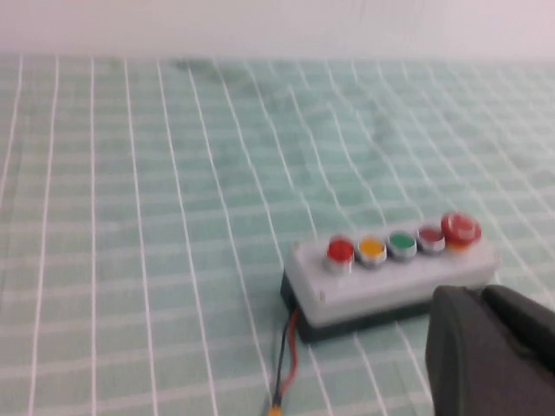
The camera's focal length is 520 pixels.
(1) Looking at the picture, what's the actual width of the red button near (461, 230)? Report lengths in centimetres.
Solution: 4
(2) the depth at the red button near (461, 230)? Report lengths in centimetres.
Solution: 50
